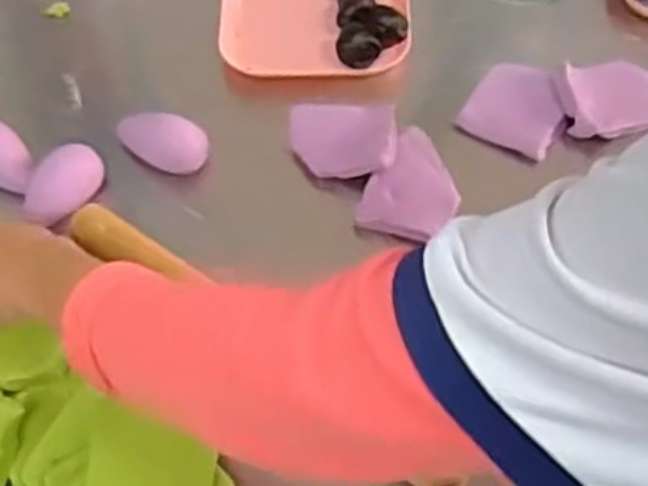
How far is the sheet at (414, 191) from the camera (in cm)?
63.0
